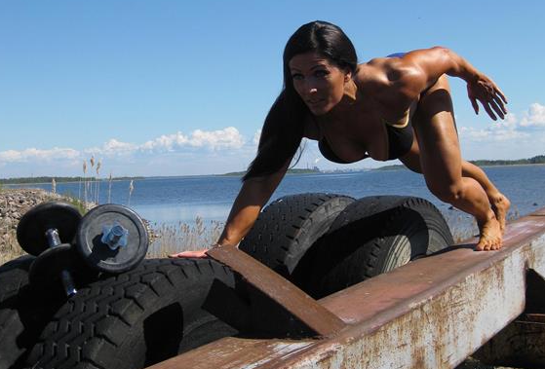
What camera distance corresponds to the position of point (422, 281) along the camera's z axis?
231 cm

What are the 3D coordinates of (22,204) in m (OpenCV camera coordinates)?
(-7.56, 0.62, 19.87)

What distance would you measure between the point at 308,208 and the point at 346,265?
0.45 m

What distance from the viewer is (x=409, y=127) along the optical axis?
3.42 meters

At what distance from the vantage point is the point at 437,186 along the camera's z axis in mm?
3387

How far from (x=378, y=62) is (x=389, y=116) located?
27cm

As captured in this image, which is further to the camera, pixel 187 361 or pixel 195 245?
pixel 195 245

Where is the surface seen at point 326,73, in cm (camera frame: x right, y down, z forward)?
(23, -48, 287)

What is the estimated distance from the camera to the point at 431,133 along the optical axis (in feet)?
11.0

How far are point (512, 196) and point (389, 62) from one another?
122 feet

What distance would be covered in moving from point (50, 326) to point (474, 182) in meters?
2.37

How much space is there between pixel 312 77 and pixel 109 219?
1.17 metres

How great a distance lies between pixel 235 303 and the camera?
6.15 ft

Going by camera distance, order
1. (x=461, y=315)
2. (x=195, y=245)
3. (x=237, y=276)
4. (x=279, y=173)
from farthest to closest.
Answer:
(x=195, y=245) → (x=279, y=173) → (x=461, y=315) → (x=237, y=276)

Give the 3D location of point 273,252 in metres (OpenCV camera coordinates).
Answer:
(0.01, 0.37, 3.58)

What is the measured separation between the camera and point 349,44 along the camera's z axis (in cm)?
296

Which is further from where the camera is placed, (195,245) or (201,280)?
(195,245)

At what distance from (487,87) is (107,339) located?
8.63 ft

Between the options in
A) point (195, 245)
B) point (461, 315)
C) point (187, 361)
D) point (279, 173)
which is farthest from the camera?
point (195, 245)

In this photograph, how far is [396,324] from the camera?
6.28 ft

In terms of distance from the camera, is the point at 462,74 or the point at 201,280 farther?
the point at 462,74

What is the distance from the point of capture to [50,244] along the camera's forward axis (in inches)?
97.7

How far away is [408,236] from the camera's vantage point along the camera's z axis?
362 cm
